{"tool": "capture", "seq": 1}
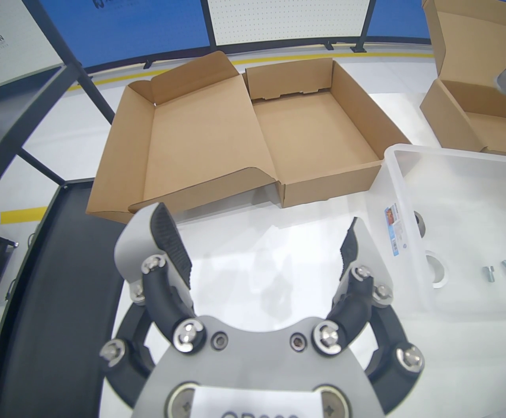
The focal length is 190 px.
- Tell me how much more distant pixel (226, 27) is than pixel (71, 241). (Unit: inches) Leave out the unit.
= 39.7
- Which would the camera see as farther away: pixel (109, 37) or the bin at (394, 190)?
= pixel (109, 37)
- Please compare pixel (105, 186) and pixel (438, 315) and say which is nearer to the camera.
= pixel (438, 315)
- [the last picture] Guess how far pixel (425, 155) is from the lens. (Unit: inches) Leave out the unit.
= 8.7
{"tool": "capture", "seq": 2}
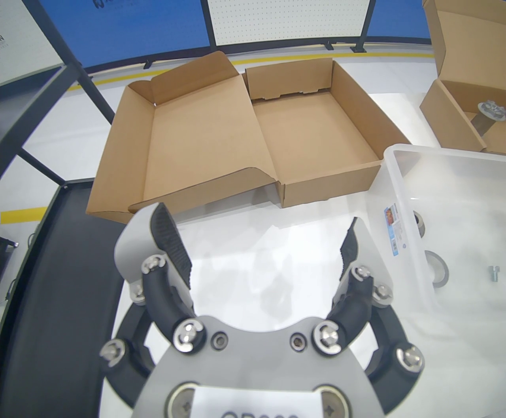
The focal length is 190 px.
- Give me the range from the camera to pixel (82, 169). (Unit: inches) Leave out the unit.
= 37.2
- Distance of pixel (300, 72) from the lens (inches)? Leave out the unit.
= 15.9
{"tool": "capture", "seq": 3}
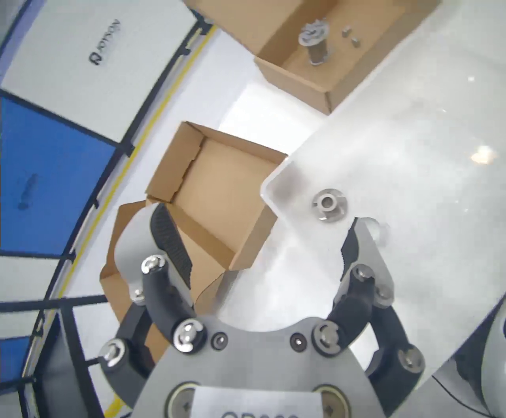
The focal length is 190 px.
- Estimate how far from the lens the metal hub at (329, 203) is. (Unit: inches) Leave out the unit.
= 11.8
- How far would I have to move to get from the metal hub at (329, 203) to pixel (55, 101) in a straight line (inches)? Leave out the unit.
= 74.9
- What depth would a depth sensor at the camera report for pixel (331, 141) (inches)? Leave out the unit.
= 11.5
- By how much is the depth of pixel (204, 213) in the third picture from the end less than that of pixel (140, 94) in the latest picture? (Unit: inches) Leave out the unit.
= 46.7
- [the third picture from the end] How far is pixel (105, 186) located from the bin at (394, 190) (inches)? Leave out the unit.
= 13.8
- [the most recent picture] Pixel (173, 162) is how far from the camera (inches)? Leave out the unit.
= 18.3
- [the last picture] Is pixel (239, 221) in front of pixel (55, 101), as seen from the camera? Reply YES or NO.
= YES
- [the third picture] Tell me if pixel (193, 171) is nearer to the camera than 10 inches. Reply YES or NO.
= NO
